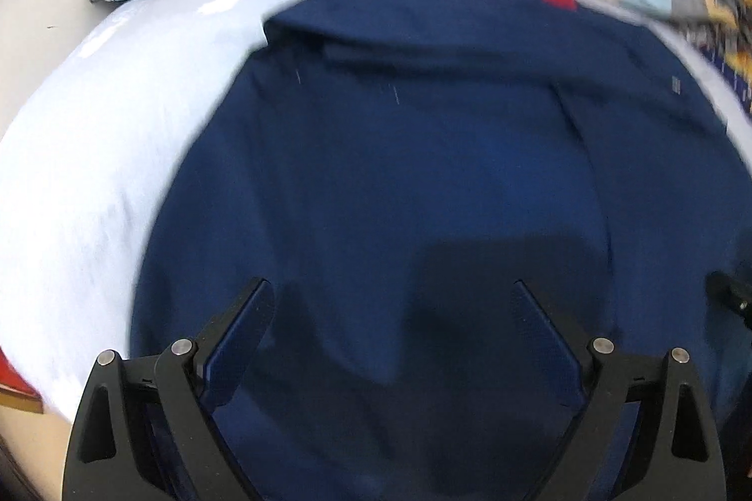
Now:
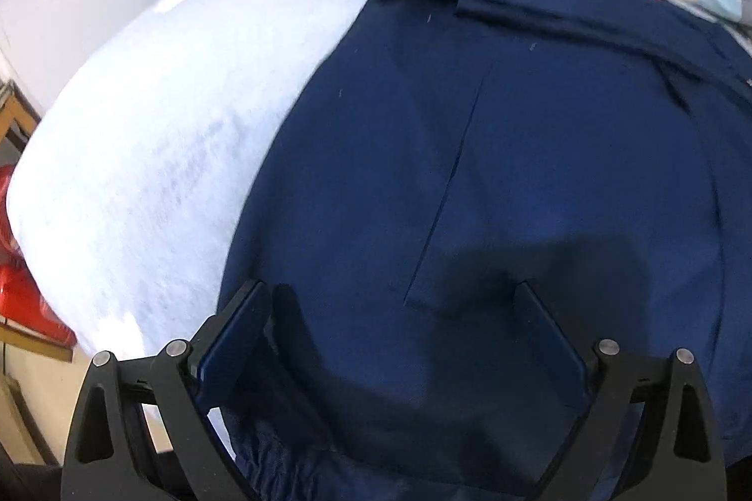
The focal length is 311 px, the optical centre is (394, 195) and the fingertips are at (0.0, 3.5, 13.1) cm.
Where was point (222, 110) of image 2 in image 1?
[116, 194]
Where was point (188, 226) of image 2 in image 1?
[101, 304]
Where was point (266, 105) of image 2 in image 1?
[149, 191]
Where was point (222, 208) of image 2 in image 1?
[121, 292]
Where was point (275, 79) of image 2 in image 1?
[158, 160]
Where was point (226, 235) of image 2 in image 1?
[127, 317]
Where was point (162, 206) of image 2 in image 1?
[82, 284]
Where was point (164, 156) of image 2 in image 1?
[78, 238]
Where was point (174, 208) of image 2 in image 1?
[90, 287]
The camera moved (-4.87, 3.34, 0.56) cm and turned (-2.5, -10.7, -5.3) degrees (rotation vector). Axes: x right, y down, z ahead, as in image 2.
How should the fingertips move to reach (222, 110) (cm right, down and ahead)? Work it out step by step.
Match in image 1: (116, 194)
Lens distortion: too large to triangulate
Depth by eye ≈ 19.9 cm
Right of the camera ≈ -12.8 cm
Down from the camera ≈ -6.3 cm
From the fingertips = (right, down, depth) - fingertips = (-12.8, -6.3, 19.9) - (0.0, 3.5, 13.1) = (-12.8, -9.8, 6.8) cm
Would the fingertips close on that exact spot? no
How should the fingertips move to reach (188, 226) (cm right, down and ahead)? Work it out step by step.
Match in image 1: (101, 304)
Lens distortion: too large to triangulate
Depth by eye ≈ 14.8 cm
Right of the camera ≈ -11.8 cm
Down from the camera ≈ 1.8 cm
From the fingertips = (right, down, depth) - fingertips = (-11.8, 1.8, 14.8) - (0.0, 3.5, 13.1) = (-11.8, -1.7, 1.7) cm
Would the fingertips close on that exact spot? no
